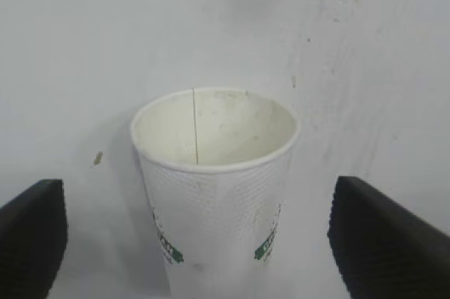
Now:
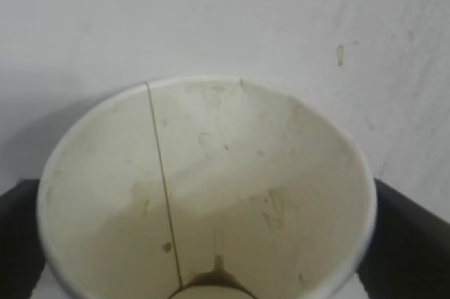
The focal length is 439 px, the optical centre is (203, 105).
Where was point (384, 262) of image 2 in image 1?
on the gripper
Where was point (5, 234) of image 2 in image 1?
on the gripper
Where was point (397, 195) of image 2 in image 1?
on the gripper
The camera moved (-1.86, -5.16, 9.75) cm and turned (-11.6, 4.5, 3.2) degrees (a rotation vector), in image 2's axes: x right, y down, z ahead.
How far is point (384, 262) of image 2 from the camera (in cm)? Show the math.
In image 1: it moves with the camera, so can't triangulate
Depth ≈ 10.5 cm
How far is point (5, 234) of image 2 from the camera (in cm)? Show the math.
In image 1: it moves with the camera, so can't triangulate
Depth ≈ 9.8 cm
